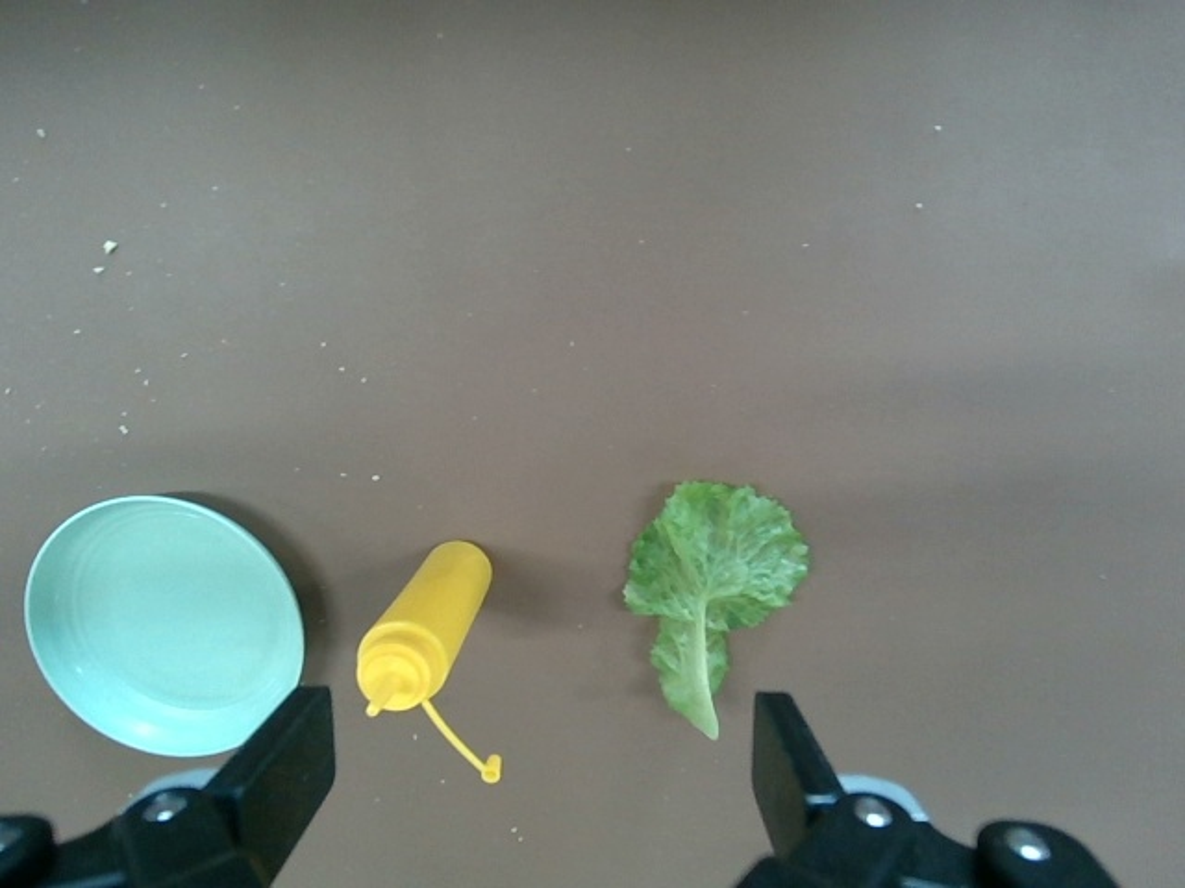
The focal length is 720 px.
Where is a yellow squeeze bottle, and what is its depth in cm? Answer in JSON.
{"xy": [410, 648], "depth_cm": 35.4}
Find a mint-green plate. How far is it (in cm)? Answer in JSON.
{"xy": [162, 615], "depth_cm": 51.7}
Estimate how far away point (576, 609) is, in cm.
50.8
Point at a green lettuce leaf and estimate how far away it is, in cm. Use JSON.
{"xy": [723, 559], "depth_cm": 47.6}
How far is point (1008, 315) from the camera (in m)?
0.450
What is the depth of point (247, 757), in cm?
12.0
